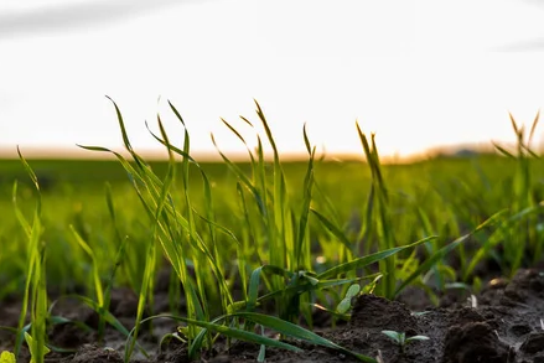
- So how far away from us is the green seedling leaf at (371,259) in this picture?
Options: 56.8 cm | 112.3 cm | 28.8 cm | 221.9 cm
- 56.8 cm
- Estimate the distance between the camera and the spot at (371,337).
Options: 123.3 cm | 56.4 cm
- 56.4 cm
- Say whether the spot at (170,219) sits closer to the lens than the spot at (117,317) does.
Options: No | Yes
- Yes
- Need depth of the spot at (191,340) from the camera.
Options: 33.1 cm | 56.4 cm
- 56.4 cm
